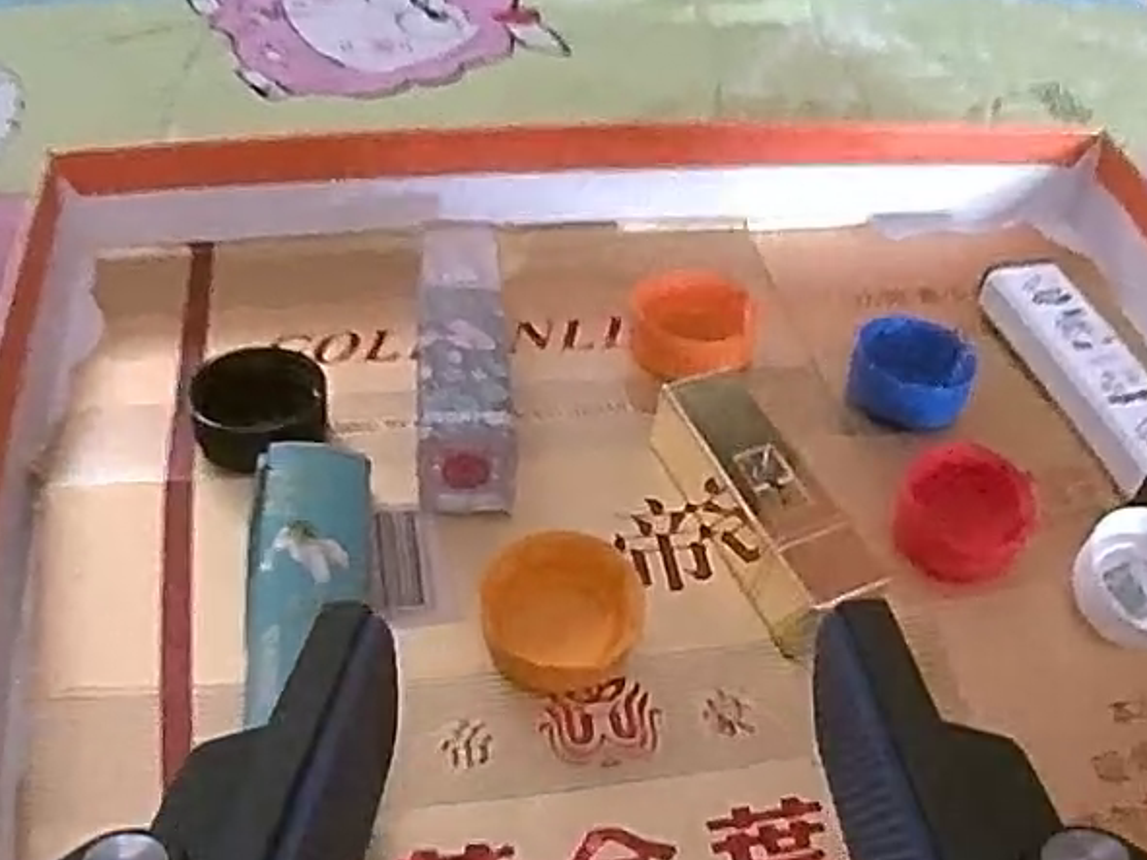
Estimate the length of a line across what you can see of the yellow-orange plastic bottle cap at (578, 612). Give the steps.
True size ≈ 3.0 cm
Edges: (478, 612), (641, 612)
Apparent size = 641 − 478 = 163 px
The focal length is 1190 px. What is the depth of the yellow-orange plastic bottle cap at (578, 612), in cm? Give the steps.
Distance = focal length × true size / apparent size = 1190 × 3.0 / 163 = 21.9 cm
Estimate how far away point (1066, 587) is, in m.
0.244
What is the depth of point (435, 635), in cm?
21.7
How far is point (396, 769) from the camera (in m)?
0.198
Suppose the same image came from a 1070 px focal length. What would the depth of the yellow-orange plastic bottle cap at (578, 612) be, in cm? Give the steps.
Distance = focal length × true size / apparent size = 1070 × 3.0 / 163 = 19.7 cm
